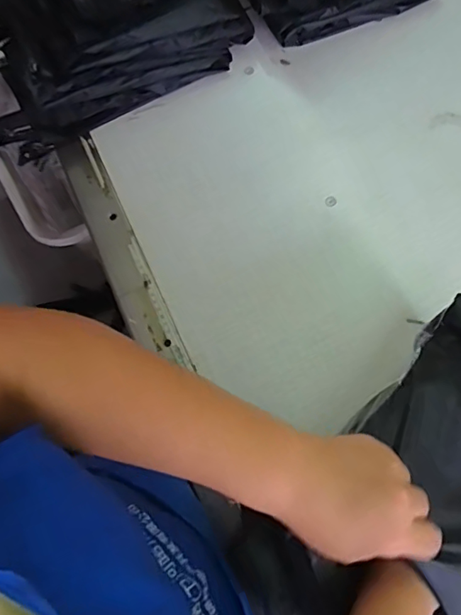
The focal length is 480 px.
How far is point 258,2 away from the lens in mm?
636

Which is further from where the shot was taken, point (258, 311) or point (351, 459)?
point (258, 311)

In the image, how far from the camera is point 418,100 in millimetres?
609

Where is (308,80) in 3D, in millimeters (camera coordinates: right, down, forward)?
(116, -330, 651)

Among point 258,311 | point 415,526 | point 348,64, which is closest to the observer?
point 415,526

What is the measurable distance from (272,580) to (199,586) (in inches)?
2.80

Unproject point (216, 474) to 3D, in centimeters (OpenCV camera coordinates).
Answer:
(-0.4, 10.8, 34.0)

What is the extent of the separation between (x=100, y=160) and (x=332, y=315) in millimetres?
368

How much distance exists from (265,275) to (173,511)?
27.5cm

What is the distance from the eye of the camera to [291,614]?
0.415 meters

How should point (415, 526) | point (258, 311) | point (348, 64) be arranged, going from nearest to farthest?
point (415, 526), point (258, 311), point (348, 64)

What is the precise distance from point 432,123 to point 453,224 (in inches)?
6.15

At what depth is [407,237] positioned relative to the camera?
22.28 inches

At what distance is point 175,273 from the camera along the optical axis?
60.6 cm

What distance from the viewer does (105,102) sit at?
2.142 ft

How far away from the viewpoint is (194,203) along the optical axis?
2.052 ft

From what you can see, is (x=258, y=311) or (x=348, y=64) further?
(x=348, y=64)

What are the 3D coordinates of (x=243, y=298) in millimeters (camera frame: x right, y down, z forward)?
(22, -16, 586)

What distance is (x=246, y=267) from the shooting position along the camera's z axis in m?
0.599

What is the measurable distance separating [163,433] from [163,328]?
252 millimetres

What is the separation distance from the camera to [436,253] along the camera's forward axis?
55.2 centimetres

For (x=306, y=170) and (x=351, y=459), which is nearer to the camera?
(x=351, y=459)

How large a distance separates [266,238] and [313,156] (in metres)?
0.132
